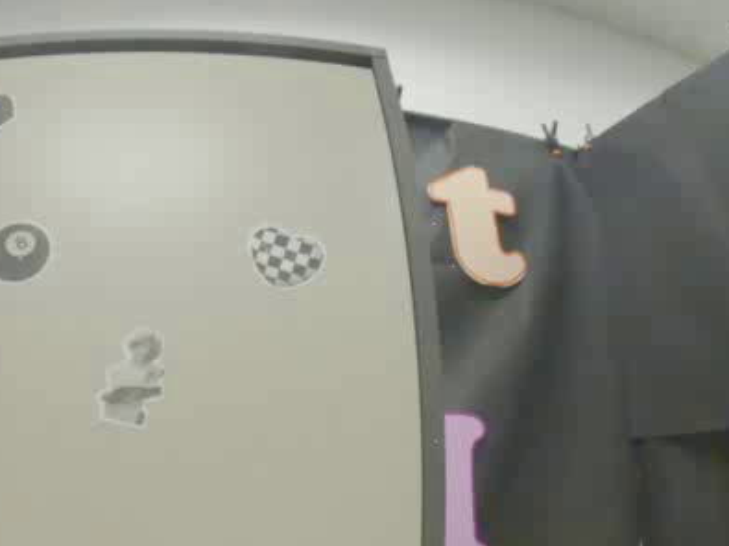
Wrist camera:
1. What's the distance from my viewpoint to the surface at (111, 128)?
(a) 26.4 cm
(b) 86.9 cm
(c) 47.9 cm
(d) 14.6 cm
c
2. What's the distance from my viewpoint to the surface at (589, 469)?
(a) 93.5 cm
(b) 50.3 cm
a
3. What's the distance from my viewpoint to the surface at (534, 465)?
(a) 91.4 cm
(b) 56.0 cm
a
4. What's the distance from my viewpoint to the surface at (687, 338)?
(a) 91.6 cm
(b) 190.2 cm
a
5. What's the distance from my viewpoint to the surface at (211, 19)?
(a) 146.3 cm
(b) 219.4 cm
a
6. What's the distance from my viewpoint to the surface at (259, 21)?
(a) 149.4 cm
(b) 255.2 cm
a
